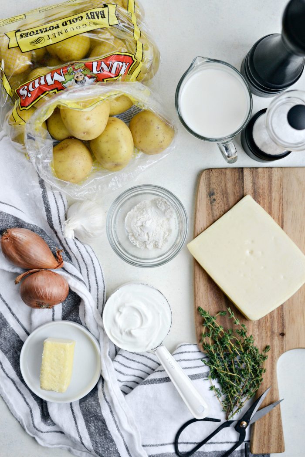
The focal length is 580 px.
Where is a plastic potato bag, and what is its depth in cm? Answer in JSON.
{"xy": [86, 105], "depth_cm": 58.2}
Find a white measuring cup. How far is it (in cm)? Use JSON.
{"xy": [148, 334], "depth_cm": 66.2}
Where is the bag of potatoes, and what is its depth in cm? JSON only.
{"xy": [98, 138], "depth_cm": 60.9}
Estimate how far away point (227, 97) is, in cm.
63.1
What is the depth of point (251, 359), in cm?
65.4
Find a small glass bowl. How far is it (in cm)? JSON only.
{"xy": [122, 236], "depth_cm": 68.6}
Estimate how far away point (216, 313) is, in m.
0.675
